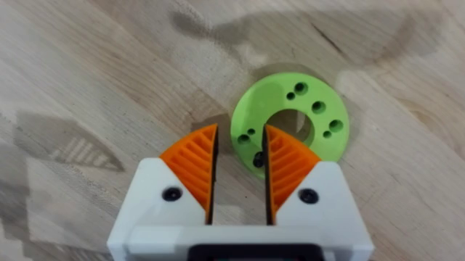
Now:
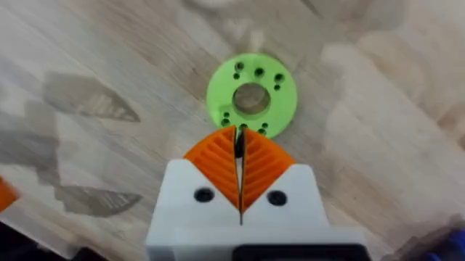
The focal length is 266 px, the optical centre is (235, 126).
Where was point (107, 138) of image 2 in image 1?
[86, 188]
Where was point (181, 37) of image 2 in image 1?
[175, 76]
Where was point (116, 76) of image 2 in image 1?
[99, 119]
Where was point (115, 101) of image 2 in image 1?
[96, 147]
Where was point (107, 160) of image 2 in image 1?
[85, 214]
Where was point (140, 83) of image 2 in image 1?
[126, 128]
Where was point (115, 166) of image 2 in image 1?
[94, 221]
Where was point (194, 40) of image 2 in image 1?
[191, 80]
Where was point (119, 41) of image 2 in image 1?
[103, 79]
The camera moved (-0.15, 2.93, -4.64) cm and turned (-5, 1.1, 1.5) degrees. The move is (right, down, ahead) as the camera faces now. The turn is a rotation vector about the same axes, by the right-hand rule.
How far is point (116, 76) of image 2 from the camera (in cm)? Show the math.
Same point in image 1: (99, 119)
Lens distortion: small
Without the rotation = (99, 119) rotated by (5, -1.1, -1.5) degrees = (91, 99)
Shift in x = 91 − 116 = -25 px
Pixels from centre = 91 − 235 = -144 px
Depth = (focal length × move right − pixels from centre × move ahead) ÷ shift = (266 × (-0.15) − (-144) × (-4.64)) ÷ (-25) = (-39.9 − 668.16) ÷ (-25) = -708.06 ÷ (-25) = 28.3 cm
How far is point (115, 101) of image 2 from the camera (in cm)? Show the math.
Same point in image 1: (96, 147)
Lens distortion: small
Without the rotation = (96, 147) rotated by (5, -1.1, -1.5) degrees = (90, 128)
Shift in y = 128 − 101 = 27 px
Pixels from centre = 128 − 126 = 2 px
Depth = (focal length × move down − pixels from centre × move ahead) ÷ shift = (266 × 2.93 − 2 × (-4.64)) ÷ 27 = (779.38 − (-9.28)) ÷ 27 = 788.66 ÷ 27 = 29.2 cm
